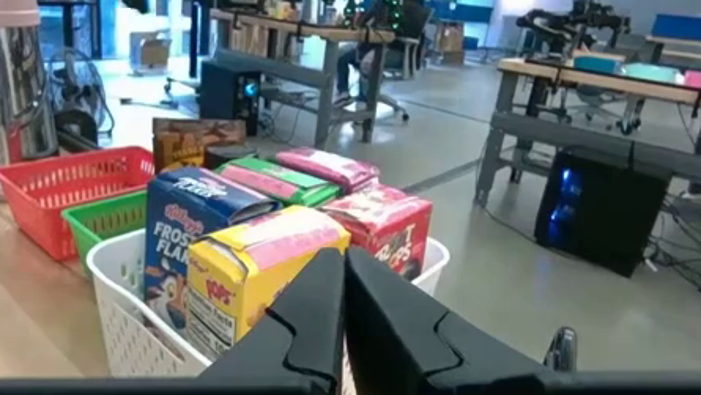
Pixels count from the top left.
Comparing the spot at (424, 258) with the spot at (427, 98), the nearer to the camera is the spot at (424, 258).
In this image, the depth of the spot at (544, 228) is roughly 220 cm.
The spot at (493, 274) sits 190 cm from the camera.
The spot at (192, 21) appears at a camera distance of 380 cm.
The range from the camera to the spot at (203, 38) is 390 cm.
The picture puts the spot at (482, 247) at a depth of 209 cm.
